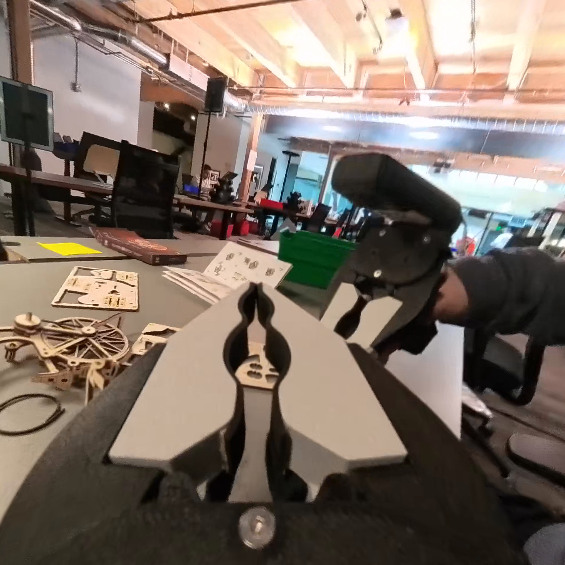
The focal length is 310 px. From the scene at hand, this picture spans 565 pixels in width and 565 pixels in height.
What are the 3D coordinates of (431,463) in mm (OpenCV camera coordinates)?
(30, 38, 62)

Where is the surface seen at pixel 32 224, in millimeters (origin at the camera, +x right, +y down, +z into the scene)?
(-1576, -349, 1890)

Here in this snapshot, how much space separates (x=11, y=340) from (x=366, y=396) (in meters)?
0.262

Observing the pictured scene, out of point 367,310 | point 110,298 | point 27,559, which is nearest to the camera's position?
point 27,559

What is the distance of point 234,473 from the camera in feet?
0.564

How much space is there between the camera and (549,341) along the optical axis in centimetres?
32.7

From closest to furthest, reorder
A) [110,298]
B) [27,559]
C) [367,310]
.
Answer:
[27,559]
[367,310]
[110,298]

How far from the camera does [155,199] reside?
7.582 feet

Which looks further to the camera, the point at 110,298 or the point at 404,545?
the point at 110,298

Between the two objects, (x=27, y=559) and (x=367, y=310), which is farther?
(x=367, y=310)

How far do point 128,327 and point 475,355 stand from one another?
1159 millimetres

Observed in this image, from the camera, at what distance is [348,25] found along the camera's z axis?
494.6cm

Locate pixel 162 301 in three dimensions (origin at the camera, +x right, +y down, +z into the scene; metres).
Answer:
(-0.169, 0.030, 0.423)

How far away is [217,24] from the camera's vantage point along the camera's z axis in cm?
504.2

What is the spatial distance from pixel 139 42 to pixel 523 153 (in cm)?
635.5

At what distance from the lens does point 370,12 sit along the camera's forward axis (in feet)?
14.754

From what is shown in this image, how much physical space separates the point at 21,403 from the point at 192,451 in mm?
205

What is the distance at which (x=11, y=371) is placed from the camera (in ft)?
0.701

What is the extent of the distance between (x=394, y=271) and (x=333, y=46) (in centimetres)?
606.6

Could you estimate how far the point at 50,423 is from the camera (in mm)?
177

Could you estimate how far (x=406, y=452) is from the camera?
2.51 inches

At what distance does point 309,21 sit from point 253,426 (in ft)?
18.250

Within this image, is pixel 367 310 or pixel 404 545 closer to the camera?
pixel 404 545
